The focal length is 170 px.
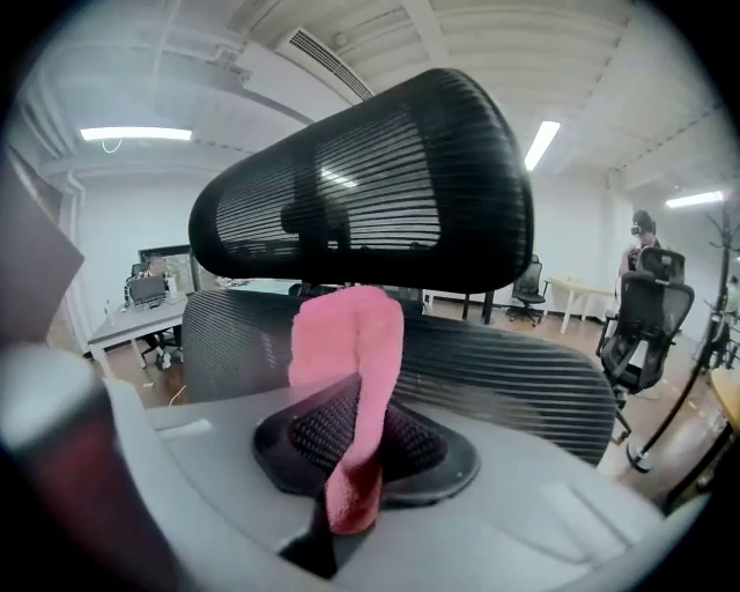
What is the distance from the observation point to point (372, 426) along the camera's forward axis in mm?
87

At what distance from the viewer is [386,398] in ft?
0.30

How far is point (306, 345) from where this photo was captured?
0.341 ft

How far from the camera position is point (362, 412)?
92mm

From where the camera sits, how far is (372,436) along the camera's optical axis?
0.09m

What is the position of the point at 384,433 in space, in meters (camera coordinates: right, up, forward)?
(0.007, -0.086, 0.088)

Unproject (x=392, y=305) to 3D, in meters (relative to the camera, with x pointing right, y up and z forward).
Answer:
(0.012, -0.009, 0.102)

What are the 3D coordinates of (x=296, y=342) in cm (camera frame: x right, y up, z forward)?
(-4.9, -3.3, 10.5)

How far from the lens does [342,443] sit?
0.08 metres

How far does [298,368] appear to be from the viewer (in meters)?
0.10

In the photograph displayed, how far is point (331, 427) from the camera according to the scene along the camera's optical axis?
71 mm

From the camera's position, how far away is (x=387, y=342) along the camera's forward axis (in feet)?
0.32

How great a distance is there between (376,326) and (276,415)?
66 millimetres
